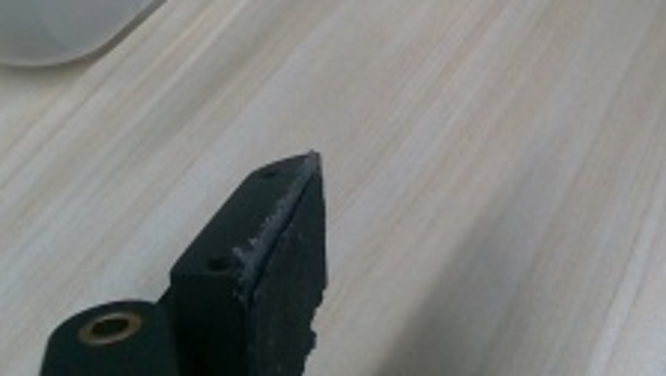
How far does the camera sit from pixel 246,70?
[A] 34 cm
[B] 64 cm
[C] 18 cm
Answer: [C]
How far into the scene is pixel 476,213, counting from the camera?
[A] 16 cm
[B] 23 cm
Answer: [A]
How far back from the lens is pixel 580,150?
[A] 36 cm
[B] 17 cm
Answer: [B]
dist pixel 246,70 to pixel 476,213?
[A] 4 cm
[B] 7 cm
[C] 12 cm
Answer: [B]
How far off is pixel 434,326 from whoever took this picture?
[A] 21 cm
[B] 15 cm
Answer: [B]
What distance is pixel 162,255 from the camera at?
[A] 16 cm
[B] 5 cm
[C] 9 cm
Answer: [A]
